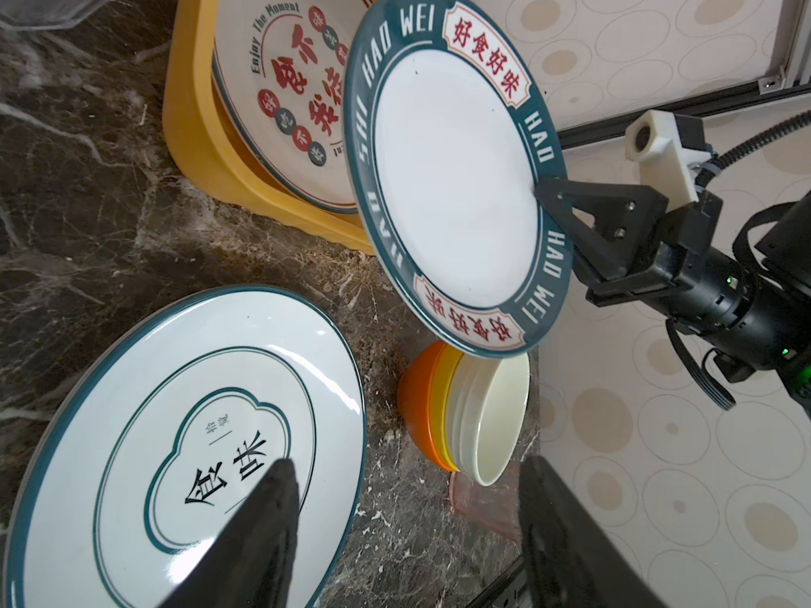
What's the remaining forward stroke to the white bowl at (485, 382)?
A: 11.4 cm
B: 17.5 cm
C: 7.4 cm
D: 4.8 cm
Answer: B: 17.5 cm
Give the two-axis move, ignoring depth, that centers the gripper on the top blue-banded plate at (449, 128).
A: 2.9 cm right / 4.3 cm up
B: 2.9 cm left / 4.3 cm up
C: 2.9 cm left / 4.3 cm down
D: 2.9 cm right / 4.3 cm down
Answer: A: 2.9 cm right / 4.3 cm up
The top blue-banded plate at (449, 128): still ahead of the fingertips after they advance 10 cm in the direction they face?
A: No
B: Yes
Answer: B: Yes
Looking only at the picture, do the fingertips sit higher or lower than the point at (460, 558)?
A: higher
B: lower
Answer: A: higher
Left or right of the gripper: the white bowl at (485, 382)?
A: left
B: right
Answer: B: right
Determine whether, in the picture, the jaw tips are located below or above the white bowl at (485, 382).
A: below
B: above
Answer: A: below
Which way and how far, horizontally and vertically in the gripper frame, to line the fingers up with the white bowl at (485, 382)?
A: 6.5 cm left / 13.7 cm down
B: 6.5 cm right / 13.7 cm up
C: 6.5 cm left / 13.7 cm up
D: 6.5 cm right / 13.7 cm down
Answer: D: 6.5 cm right / 13.7 cm down
